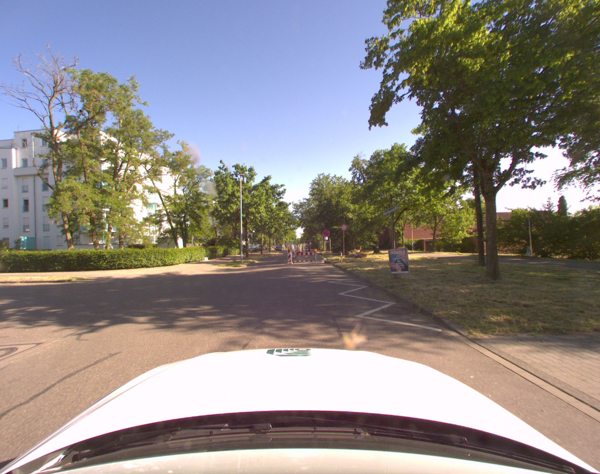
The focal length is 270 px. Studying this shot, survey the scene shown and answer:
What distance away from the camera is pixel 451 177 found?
11594 mm

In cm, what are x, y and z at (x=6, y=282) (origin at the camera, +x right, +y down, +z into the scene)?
(-1745, 263, 1499)

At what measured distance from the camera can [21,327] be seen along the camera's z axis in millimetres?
5690

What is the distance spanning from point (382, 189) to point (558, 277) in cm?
1658

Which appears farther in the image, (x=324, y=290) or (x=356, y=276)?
(x=356, y=276)

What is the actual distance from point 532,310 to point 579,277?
6.15m

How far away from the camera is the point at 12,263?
65.7 feet

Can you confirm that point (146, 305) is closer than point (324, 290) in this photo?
Yes

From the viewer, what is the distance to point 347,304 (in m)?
7.08

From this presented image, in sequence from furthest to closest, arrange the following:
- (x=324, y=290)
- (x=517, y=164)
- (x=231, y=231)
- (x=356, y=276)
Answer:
(x=231, y=231) → (x=356, y=276) → (x=517, y=164) → (x=324, y=290)

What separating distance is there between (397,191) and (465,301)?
17.6 metres

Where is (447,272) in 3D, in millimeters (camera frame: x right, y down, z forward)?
(5922, 1427, 11302)

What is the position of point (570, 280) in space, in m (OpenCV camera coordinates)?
(8.03, 1.30, 8.51)

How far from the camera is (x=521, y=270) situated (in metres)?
11.5

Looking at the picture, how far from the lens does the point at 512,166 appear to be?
986 centimetres

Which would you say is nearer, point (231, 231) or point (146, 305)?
point (146, 305)

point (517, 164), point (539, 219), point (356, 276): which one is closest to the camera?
point (517, 164)

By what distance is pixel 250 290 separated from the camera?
961 centimetres

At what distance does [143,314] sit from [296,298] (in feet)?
13.3

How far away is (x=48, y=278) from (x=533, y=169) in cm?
2491

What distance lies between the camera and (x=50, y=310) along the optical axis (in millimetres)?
7400

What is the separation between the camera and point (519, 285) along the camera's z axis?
7.63 meters

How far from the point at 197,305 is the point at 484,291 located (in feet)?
24.7
